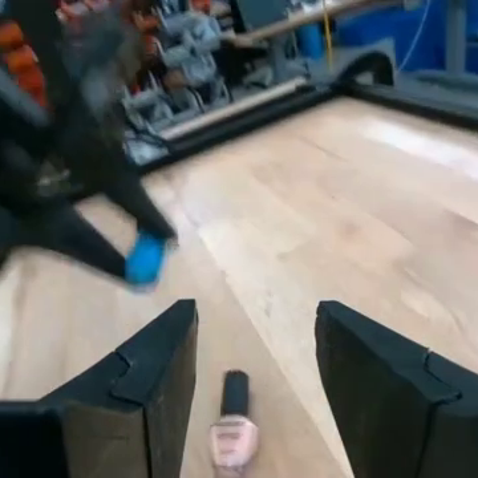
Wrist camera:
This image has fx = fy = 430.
Question: Is the closest approach of the TCP's axis to the pink nail polish bottle located at 234,429 within 0.05 m? Answer in JSON.
Answer: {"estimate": false}

Question: how far ahead along the gripper direction is the pink nail polish bottle located at 234,429
Report lengths in m. Answer in JSON.
Answer: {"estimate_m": 0.078}

